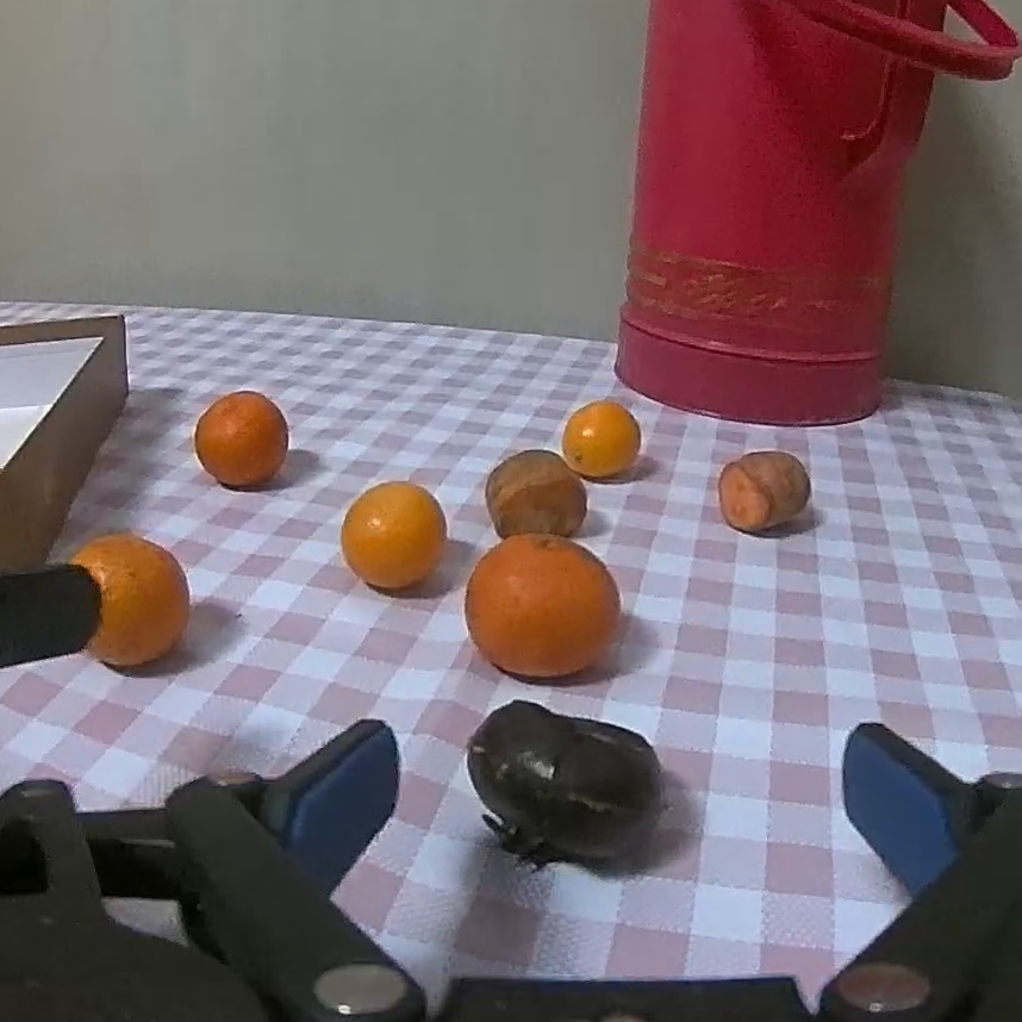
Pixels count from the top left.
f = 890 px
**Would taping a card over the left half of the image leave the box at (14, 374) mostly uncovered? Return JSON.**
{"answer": "no"}

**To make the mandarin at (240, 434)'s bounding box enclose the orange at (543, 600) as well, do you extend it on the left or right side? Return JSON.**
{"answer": "right"}

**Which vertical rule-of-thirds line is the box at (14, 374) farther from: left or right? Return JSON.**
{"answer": "right"}

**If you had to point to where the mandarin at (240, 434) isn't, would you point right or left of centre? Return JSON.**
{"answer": "right"}

